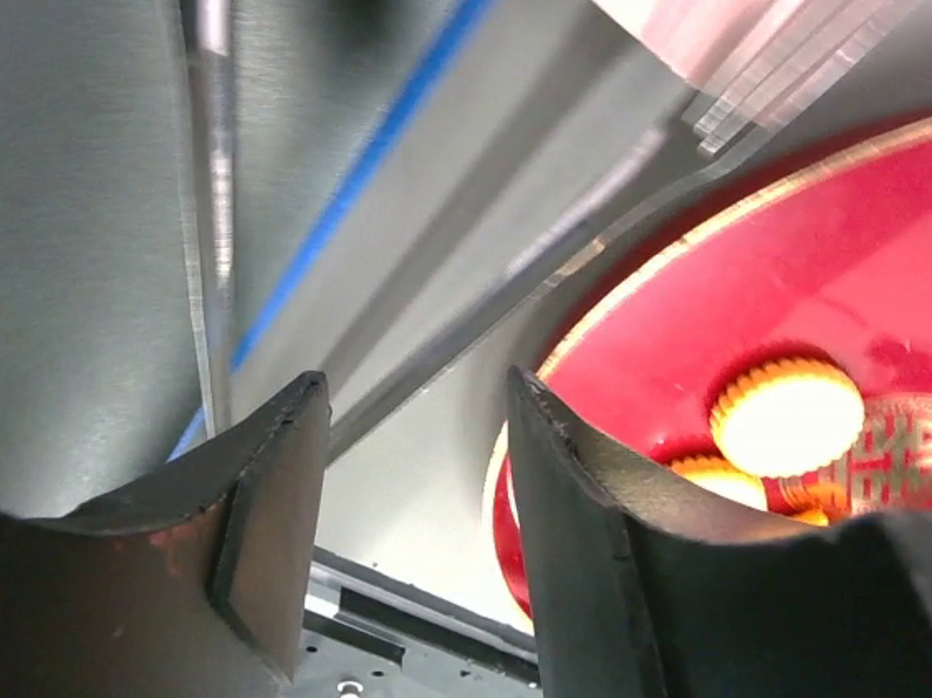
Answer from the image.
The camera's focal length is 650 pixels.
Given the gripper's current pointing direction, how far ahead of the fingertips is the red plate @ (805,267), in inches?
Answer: 2.2 inches
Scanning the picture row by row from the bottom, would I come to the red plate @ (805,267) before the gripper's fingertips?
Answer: no
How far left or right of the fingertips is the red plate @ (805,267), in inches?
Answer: right by 4.8 inches
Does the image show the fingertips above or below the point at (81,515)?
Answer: above
